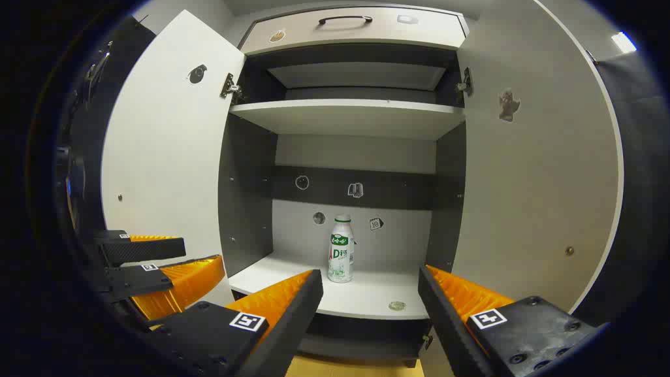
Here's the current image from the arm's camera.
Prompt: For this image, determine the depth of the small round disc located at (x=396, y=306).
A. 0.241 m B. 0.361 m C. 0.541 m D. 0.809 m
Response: B

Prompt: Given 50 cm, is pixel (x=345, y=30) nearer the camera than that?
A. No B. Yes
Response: B

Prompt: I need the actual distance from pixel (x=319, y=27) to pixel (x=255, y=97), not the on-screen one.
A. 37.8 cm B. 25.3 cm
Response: B

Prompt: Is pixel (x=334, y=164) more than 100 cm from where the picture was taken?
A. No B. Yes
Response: A

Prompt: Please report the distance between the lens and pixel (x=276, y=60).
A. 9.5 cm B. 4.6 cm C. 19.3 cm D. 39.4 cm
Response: D

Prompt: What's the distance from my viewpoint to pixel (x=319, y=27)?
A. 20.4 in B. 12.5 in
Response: B

